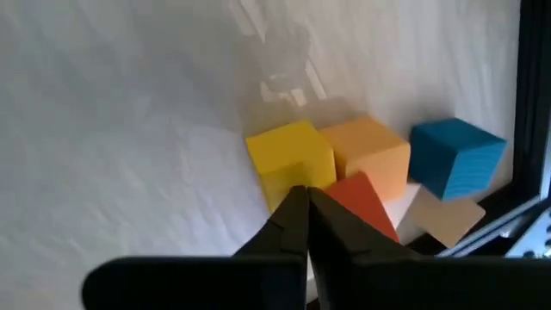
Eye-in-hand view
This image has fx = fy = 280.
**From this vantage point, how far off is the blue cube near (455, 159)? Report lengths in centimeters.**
It's 13.0 centimeters away.

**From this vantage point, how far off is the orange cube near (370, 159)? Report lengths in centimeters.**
It's 12.1 centimeters away.

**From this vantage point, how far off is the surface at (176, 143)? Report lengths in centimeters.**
It's 13.0 centimeters away.

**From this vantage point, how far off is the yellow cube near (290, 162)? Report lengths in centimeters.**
It's 11.2 centimeters away.

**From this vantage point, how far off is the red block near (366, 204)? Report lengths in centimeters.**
It's 11.5 centimeters away.

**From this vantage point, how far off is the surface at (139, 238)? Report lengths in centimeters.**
It's 14.9 centimeters away.

